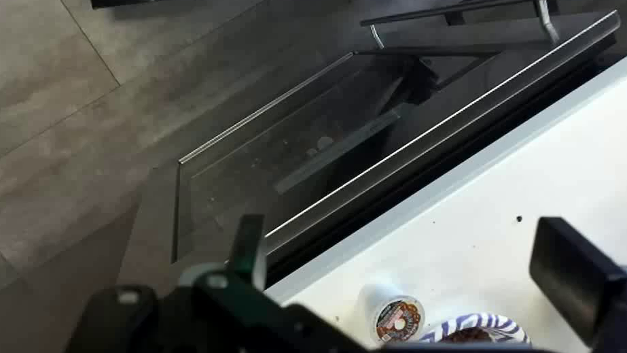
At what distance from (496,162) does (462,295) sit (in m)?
0.131

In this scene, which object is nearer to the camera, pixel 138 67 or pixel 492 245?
pixel 492 245

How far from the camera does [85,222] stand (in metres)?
1.246

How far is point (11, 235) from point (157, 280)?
88.2cm

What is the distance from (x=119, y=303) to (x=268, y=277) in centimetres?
38.6

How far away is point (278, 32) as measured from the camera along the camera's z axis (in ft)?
4.060

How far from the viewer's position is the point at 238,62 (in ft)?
4.058

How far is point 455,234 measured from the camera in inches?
18.24

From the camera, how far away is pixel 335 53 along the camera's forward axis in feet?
4.216

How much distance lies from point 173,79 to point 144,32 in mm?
124

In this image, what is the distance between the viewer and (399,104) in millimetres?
633

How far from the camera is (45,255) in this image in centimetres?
123.9

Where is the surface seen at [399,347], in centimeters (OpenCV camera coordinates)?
(1.6, 3.3, 9.5)

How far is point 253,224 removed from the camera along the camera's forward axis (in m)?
0.147

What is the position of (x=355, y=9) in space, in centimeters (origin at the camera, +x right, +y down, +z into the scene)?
(10.6, -42.1, 126.8)

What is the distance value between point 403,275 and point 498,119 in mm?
185

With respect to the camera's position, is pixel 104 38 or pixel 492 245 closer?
pixel 492 245

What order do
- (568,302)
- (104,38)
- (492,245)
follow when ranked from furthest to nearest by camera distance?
(104,38) → (492,245) → (568,302)

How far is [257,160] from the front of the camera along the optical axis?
76.4cm

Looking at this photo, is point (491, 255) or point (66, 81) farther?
point (66, 81)

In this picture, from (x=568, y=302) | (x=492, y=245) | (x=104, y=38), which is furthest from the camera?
(x=104, y=38)

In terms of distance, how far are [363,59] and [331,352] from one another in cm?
101.0

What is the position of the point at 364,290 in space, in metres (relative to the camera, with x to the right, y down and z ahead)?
(0.046, 0.104, 0.453)
